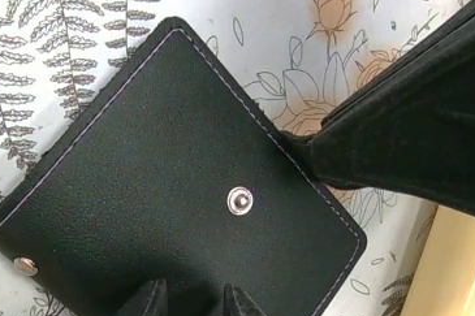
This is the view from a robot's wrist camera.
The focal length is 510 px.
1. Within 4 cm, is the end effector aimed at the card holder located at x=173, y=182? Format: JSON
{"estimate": true}
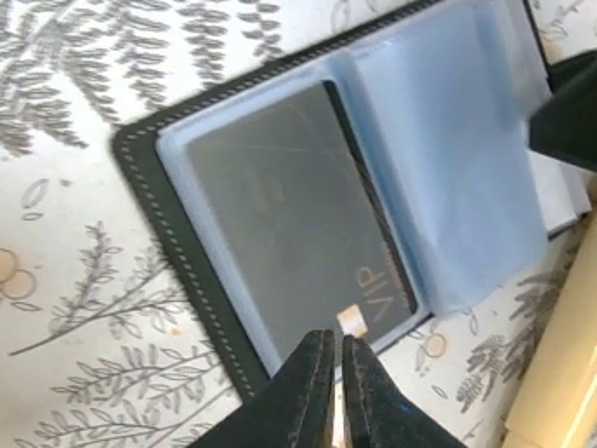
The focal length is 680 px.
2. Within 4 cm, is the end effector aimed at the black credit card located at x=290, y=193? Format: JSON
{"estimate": true}
